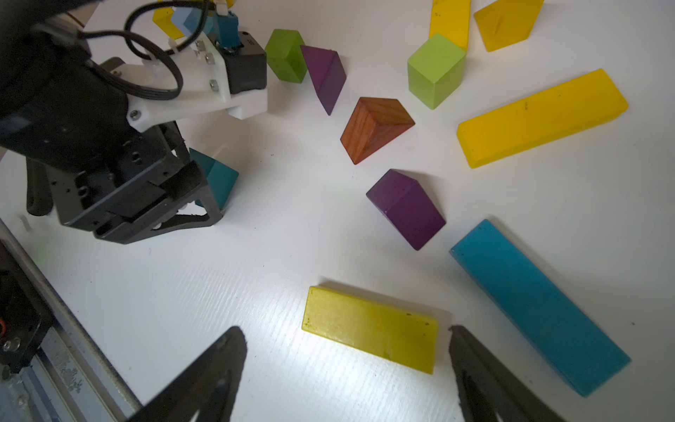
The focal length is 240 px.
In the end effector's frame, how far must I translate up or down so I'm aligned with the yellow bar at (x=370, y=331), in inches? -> Go 1.9 inches down.
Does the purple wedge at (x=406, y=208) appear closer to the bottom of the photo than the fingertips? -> No.
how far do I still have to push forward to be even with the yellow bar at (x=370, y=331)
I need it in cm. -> Something like 4.2 centimeters.
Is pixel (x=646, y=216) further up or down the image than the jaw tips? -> In the image, pixel (x=646, y=216) appears further up.
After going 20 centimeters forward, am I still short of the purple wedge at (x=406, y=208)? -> No
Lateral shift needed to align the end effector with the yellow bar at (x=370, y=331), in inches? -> Estimate: 0.7 inches to the right.
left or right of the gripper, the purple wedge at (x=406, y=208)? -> The answer is right.
